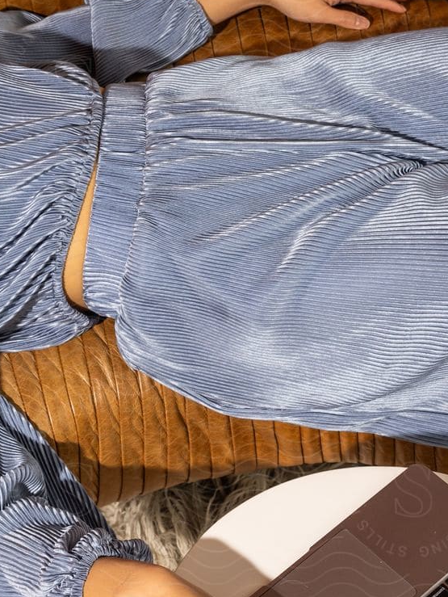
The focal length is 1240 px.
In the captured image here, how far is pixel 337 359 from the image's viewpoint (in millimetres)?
1277

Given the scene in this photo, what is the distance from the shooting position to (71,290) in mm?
1440

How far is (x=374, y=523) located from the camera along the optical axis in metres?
1.23

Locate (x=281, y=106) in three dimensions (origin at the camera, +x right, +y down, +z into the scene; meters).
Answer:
(0.06, -0.21, 1.42)

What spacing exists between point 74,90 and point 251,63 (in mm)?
204

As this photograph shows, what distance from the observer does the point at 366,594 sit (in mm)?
1186

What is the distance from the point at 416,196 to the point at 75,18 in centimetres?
55

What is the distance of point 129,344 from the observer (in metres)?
1.40

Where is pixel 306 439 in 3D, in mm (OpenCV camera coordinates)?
(99, 171, 1495)

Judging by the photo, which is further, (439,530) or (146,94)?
(146,94)

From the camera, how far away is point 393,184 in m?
1.32

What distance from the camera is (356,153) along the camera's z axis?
137cm

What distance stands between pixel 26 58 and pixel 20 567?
670 mm

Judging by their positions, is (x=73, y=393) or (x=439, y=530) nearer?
(x=439, y=530)

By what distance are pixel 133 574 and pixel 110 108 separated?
1.80ft

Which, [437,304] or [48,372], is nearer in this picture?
[437,304]

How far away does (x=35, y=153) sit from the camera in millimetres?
1378

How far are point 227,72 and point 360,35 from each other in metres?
0.30

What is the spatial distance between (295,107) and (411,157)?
14 centimetres

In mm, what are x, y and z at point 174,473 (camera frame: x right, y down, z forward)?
(-60, 215, 1514)

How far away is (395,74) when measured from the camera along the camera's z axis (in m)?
1.37
